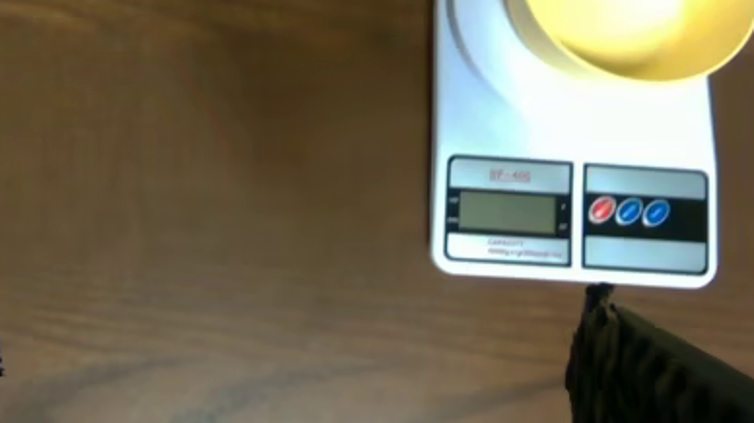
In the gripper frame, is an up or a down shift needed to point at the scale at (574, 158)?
Down

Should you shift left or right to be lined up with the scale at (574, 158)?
Right

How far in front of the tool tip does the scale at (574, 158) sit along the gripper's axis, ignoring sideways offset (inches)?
8.8 in

